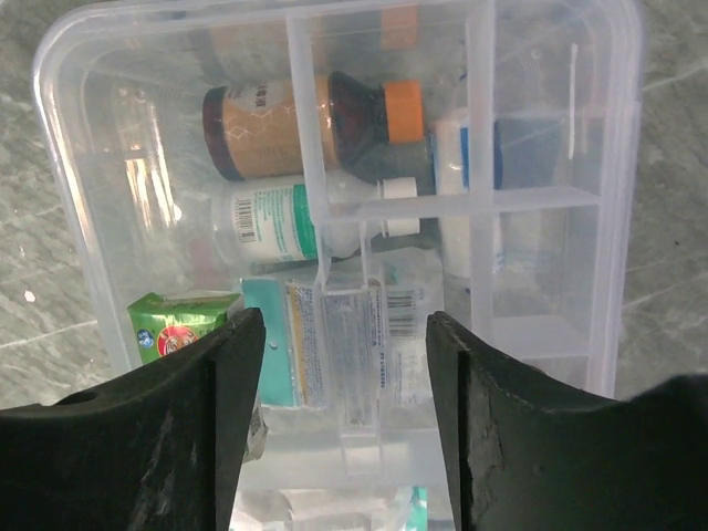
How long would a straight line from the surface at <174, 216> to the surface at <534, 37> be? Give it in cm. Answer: 21.9 centimeters
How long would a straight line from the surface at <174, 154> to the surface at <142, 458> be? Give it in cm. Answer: 21.3 centimeters
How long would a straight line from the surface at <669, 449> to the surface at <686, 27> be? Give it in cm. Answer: 25.8 centimeters
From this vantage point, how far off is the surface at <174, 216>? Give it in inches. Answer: 10.0 inches
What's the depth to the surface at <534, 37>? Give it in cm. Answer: 21.7 centimeters
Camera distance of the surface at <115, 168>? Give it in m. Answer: 0.248 meters
